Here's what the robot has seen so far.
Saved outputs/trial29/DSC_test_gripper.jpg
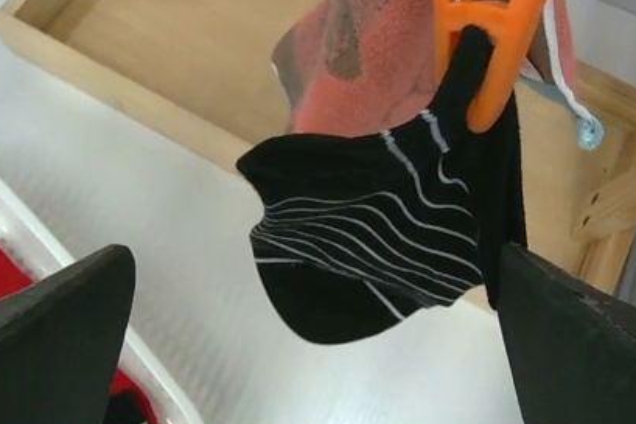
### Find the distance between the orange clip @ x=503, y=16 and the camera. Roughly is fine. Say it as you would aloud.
fourteen centimetres

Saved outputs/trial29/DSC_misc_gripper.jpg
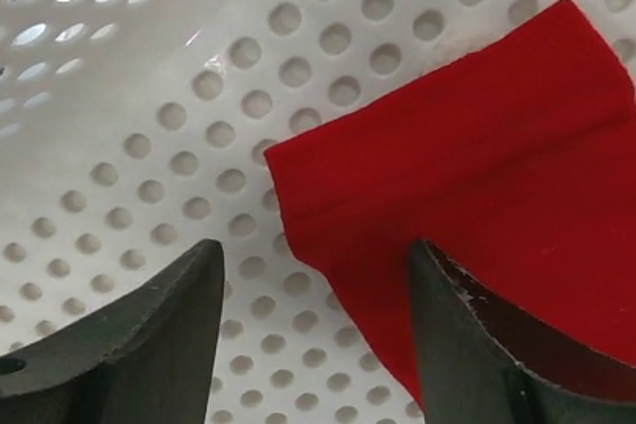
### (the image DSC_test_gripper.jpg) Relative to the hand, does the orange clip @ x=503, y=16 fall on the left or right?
right

